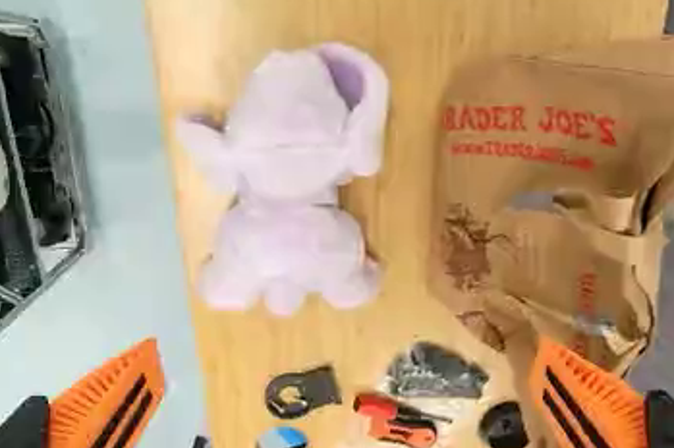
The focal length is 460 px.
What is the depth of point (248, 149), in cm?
35.3
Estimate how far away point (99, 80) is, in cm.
104.9
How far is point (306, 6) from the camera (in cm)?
47.2
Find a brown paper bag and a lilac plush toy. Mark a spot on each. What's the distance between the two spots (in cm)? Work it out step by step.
Brown paper bag: pixel (568, 147), depth ~ 38.0 cm
Lilac plush toy: pixel (306, 122), depth ~ 35.7 cm
Difference in the image plane ~ 21.4 cm
Depth difference = 38.0 - 35.7 = 2.3 cm
Total distance = sqrt(difference in the image plane**2 + depth difference**2) = sqrt(21.4**2 + 2.3**2) = 21.5 cm
